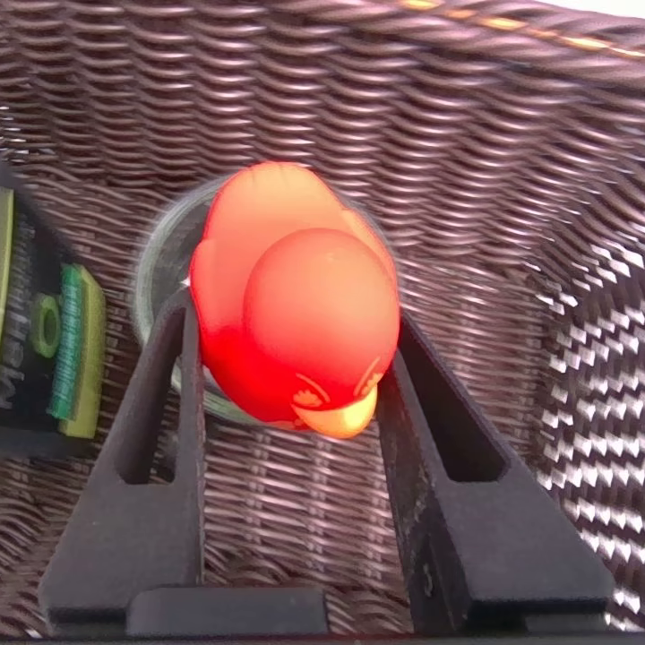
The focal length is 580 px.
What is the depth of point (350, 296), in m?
0.09
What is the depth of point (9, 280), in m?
0.12
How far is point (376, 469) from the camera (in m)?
0.21
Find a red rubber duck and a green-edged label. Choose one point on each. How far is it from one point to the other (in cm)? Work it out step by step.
Red rubber duck: at (296, 296), depth ≈ 9.4 cm
Green-edged label: at (30, 329), depth ≈ 13.6 cm
Offset in the image plane ≈ 5.9 cm
Depth offset = 13.6 - 9.4 = 4.2 cm
Total distance = √(offset in the image plane² + depth offset²) = √(5.9² + 4.2²) = 7.2 cm
